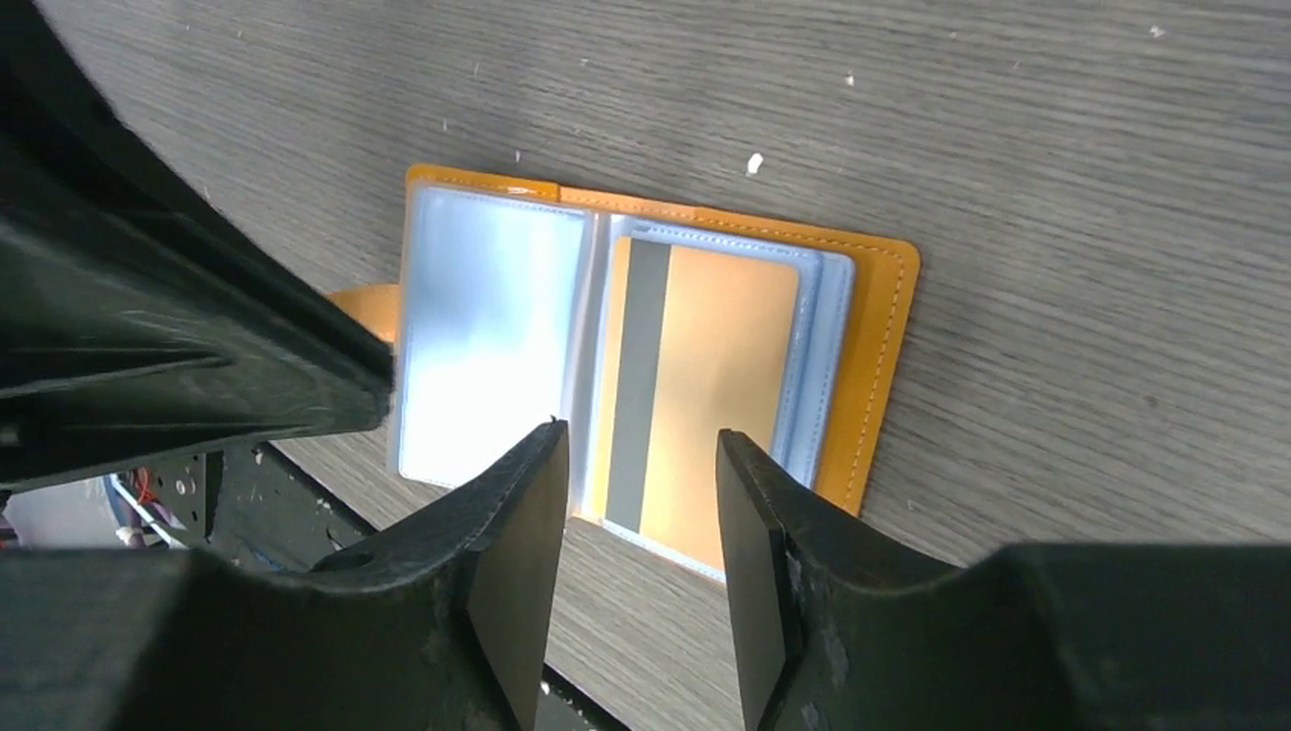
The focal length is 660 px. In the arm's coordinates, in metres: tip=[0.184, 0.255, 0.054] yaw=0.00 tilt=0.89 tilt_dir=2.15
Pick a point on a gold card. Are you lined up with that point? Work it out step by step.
Gold card: pixel (701, 303)
Going straight down, the gripper lands at: (704, 414)
Offset right in the picture ≈ -0.001 m
Offset up in the picture ≈ 0.029 m
Picture right, in the arm's axes = (cos(yaw), sin(yaw)) = (cos(0.00), sin(0.00)) = (1.000, 0.000)
Picture up, in the arm's axes = (-sin(yaw), cos(yaw)) = (0.000, 1.000)
Move = offset right × picture right + offset up × picture up = -0.001 × (1.000, 0.000) + 0.029 × (0.000, 1.000) = (-0.001, 0.029) m
Target = tip + move = (0.184, 0.255) + (-0.001, 0.029) = (0.183, 0.284) m
Distance to move = √((-0.001)² + 0.029²) = 0.029 m
Lined up (within 0.02 m)? 0.029 ≥ 0.02, so no
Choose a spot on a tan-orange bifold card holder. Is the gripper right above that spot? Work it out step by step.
Tan-orange bifold card holder: pixel (656, 320)
Going straight down, the gripper lands at: (704, 414)
Offset right in the picture ≈ -0.014 m
Offset up in the picture ≈ 0.024 m
Picture right, in the arm's axes = (cos(yaw), sin(yaw)) = (cos(0.00), sin(0.00)) = (1.000, 0.000)
Picture up, in the arm's axes = (-sin(yaw), cos(yaw)) = (0.000, 1.000)
Move = offset right × picture right + offset up × picture up = -0.014 × (1.000, 0.000) + 0.024 × (0.000, 1.000) = (-0.014, 0.024) m
Target = tip + move = (0.184, 0.255) + (-0.014, 0.024) = (0.170, 0.279) m
Distance to move = √((-0.014)² + 0.024²) = 0.028 m
Lined up (within 0.02 m)? 0.028 ≥ 0.02, so no
